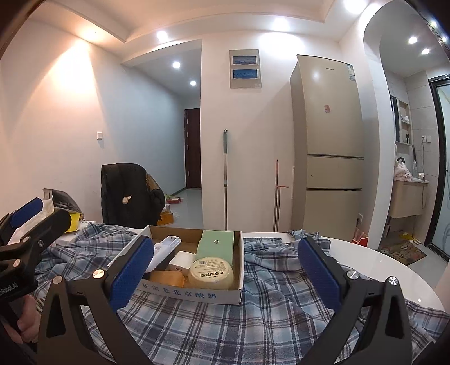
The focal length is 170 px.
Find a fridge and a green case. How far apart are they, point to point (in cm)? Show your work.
Fridge: at (328, 129), depth ≈ 104.0 cm
Green case: at (208, 248), depth ≈ 32.3 cm
Difference in the image plane ≈ 95.6 cm
Depth difference = 104.0 − 32.3 = 71.7 cm
Total distance = √(difference in the image plane² + depth difference²) = √(95.6² + 71.7²) = 119.5 cm
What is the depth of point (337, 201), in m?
1.125
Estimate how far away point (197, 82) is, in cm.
302.2
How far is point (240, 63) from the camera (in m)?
1.476
